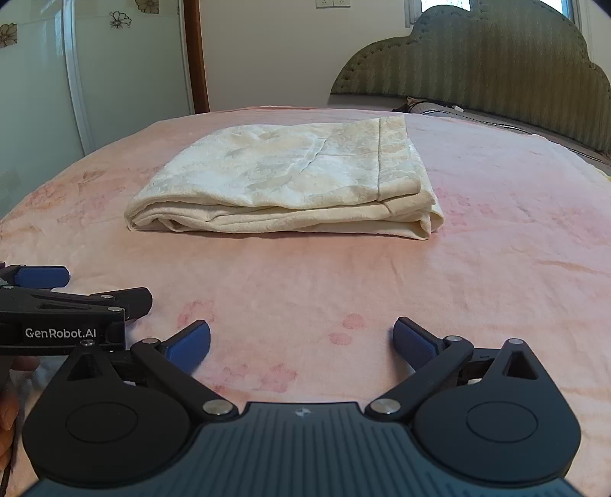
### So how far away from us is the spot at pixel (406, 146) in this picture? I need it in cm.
25.5 centimeters.

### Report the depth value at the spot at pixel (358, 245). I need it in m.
0.203 meters.

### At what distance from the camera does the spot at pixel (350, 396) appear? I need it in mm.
118 millimeters.

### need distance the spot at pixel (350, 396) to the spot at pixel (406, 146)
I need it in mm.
235 millimeters.

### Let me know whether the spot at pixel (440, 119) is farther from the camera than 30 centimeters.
Yep.

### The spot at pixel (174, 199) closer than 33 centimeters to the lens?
Yep.

